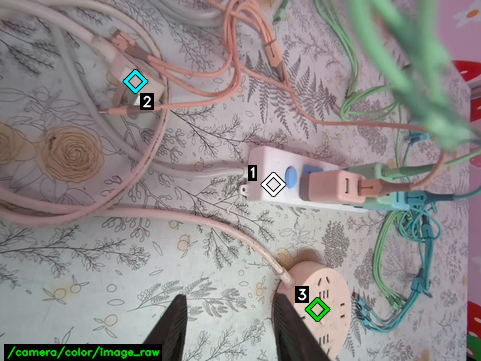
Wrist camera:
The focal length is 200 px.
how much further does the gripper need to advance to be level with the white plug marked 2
Roughly 3.7 inches.
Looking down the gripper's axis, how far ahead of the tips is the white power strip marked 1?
Roughly 4.5 inches.
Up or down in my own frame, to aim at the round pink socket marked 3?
Down, in the camera frame.
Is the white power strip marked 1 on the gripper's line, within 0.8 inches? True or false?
False
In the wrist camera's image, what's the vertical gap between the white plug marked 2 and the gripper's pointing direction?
Jog 3.4 inches up.
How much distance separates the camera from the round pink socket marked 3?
It's 8.6 inches away.
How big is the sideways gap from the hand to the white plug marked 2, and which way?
2.5 inches left, roughly.
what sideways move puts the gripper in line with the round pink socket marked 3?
3.7 inches right, more or less.
